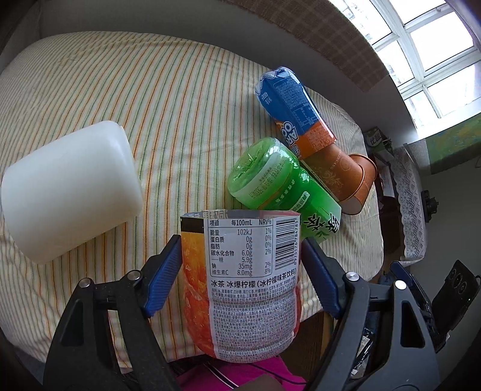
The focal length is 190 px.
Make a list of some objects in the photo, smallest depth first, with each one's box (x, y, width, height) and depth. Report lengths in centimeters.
- green tea bottle: [227, 137, 114, 104]; 13.9 cm
- brown paper cup: [303, 143, 61, 59]; 21.2 cm
- brown paper cup: [339, 154, 39, 61]; 24.5 cm

